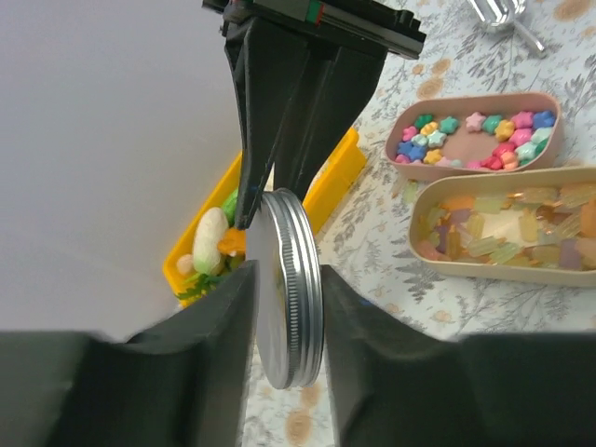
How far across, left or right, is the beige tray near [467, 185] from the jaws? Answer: Right by 19.3 centimetres.
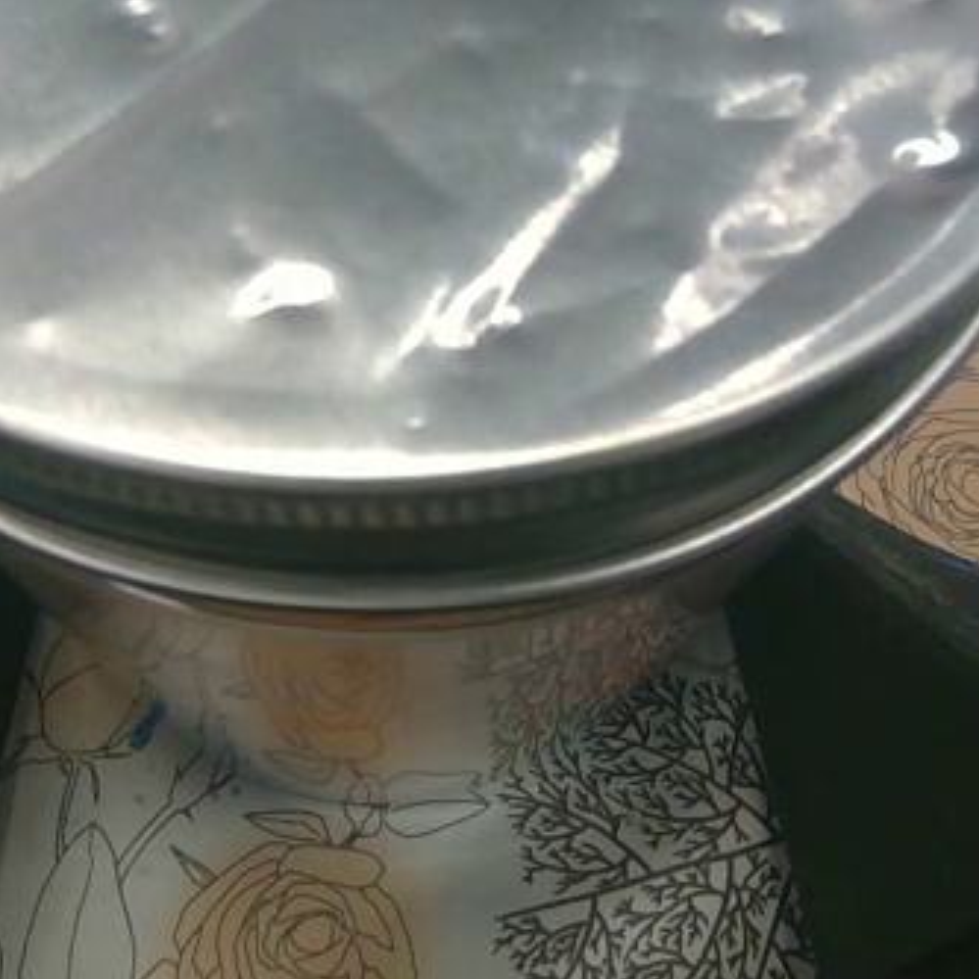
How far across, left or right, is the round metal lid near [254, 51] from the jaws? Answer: Left by 0.6 centimetres.
